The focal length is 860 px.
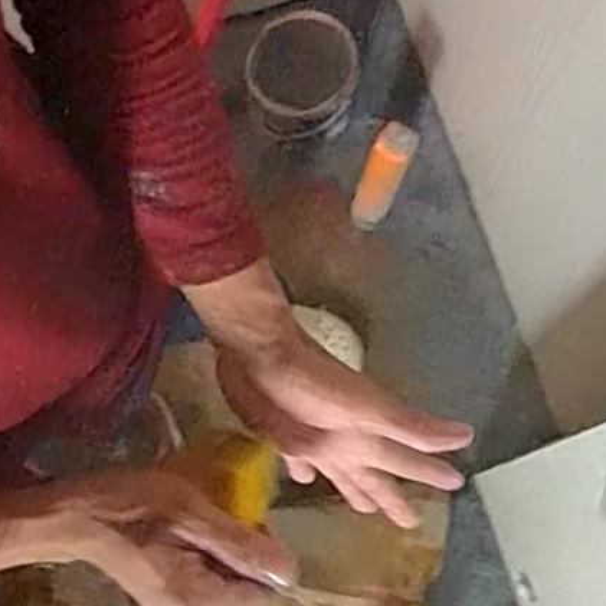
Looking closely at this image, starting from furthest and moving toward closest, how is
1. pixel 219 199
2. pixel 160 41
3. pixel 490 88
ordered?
1. pixel 490 88
2. pixel 219 199
3. pixel 160 41

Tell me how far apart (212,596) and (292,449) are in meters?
0.121

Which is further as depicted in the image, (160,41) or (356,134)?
(356,134)

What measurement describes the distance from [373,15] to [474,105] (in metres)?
0.248

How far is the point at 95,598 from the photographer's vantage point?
125.8cm

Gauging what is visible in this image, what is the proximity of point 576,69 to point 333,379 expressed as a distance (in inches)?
39.12

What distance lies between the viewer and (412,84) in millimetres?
1524

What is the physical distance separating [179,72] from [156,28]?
2.6 centimetres

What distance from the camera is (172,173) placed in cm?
45.2

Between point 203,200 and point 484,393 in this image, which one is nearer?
point 203,200

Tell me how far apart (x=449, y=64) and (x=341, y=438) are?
1.105m

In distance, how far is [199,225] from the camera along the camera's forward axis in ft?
1.516

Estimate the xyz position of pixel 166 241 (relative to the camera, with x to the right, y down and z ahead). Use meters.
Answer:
(-0.075, -0.034, 0.465)

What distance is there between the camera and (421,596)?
1.301m

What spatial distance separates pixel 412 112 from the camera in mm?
1533

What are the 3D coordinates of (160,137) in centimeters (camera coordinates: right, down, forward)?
(-7.4, -8.6, 44.5)

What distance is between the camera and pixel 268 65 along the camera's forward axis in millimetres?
1397

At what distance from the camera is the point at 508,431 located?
1440 mm

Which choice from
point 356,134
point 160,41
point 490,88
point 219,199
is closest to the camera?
point 160,41

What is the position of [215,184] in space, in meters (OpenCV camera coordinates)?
(-0.047, -0.062, 0.455)

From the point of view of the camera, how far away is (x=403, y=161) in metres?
1.268

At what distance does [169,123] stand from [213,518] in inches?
8.10

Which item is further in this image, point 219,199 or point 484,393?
point 484,393
